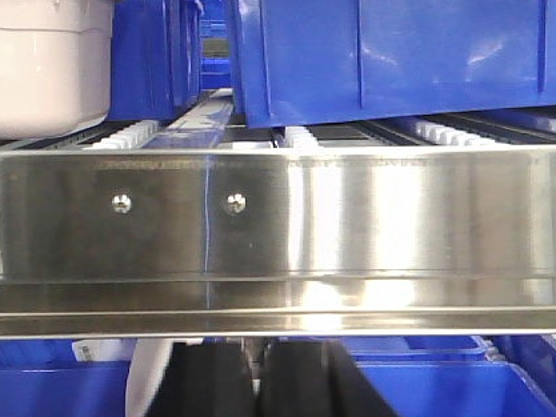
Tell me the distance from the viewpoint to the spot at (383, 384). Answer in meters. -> Along the camera's viewing axis, the spot at (383, 384) is 0.839 meters out.
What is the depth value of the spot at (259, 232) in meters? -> The spot at (259, 232) sits 0.335 meters from the camera.
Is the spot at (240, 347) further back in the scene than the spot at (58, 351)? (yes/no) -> No.
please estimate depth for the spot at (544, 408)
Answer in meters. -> By my estimate, the spot at (544, 408) is 0.864 meters from the camera.
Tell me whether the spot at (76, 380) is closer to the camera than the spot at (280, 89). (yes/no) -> No.
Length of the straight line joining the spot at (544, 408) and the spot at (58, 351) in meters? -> The spot at (544, 408) and the spot at (58, 351) are 0.642 meters apart.
